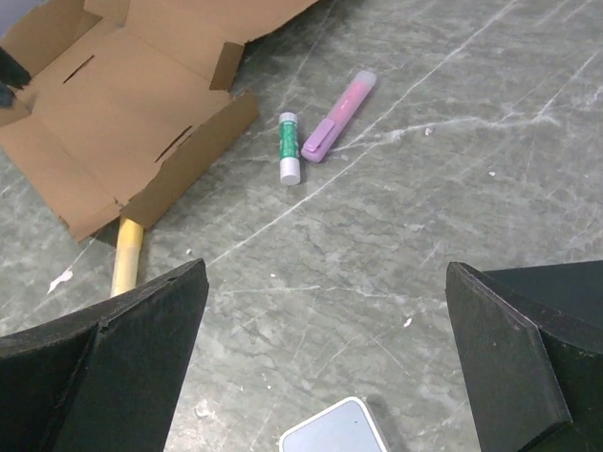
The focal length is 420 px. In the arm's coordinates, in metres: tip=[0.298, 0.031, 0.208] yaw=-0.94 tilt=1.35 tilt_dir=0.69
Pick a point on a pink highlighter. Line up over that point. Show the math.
Pink highlighter: at (318, 143)
Where the gripper would land: (396, 360)
Offset right in the image ≈ -0.064 m
Offset up in the image ≈ 0.206 m
Image right, in the arm's axes = (cos(yaw), sin(yaw)) = (cos(-0.94), sin(-0.94)) = (0.590, -0.808)
Image up, in the arm's axes = (-sin(yaw), cos(yaw)) = (0.808, 0.590)
Move = offset right × image right + offset up × image up = -0.064 × (0.590, -0.808) + 0.206 × (0.808, 0.590) = (0.129, 0.173) m
Goal = tip + move = (0.298, 0.031) + (0.129, 0.173) = (0.427, 0.204) m
Distance to move = √(0.129² + 0.173²) = 0.216 m
Lined up before the move (within 0.02 m)? 0.216 ≥ 0.02, so no
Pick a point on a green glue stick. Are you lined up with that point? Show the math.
Green glue stick: at (288, 119)
Where the gripper would land: (396, 360)
Offset right in the image ≈ -0.098 m
Offset up in the image ≈ 0.241 m
Image right, in the arm's axes = (cos(yaw), sin(yaw)) = (cos(-0.94), sin(-0.94)) = (0.590, -0.808)
Image up, in the arm's axes = (-sin(yaw), cos(yaw)) = (0.808, 0.590)
Move = offset right × image right + offset up × image up = -0.098 × (0.590, -0.808) + 0.241 × (0.808, 0.590) = (0.137, 0.221) m
Goal = tip + move = (0.298, 0.031) + (0.137, 0.221) = (0.435, 0.252) m
Distance to move = √(0.137² + 0.221²) = 0.260 m
Lined up (within 0.02 m)? 0.260 ≥ 0.02, so no
